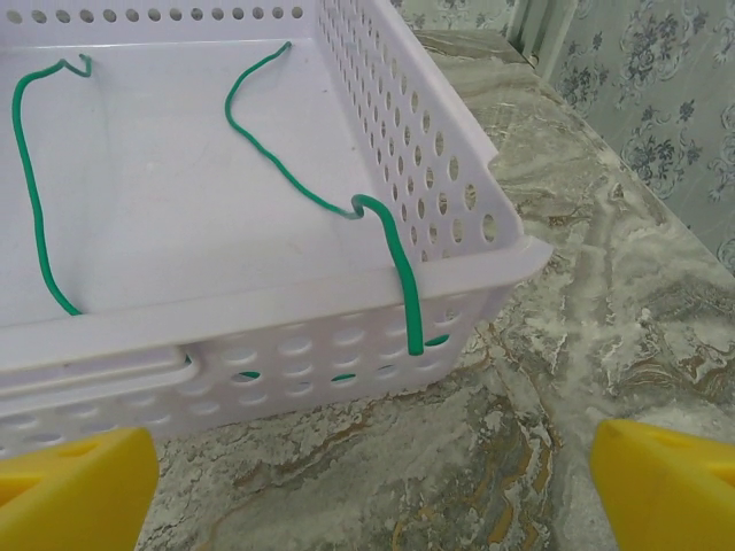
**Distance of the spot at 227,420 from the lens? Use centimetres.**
15.3 centimetres

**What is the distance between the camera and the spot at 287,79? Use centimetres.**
31.5 centimetres

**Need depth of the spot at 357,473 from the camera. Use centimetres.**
15.1 centimetres

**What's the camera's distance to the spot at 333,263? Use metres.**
0.207 metres

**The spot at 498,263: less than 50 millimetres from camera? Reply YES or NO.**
NO

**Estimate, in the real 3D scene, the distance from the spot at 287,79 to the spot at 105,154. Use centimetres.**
13.3 centimetres

